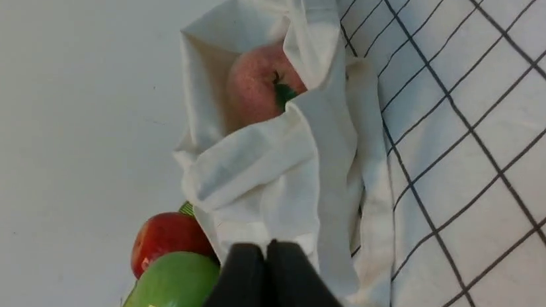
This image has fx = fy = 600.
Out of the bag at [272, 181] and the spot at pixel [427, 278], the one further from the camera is the bag at [272, 181].
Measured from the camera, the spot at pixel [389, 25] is 48.1 centimeters away.
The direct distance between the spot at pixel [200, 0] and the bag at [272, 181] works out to 24.4 centimeters.
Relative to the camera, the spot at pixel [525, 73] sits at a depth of 33.3 centimeters.
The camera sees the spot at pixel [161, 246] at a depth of 55.5 centimeters.
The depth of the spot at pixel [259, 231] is 43.1 centimeters.
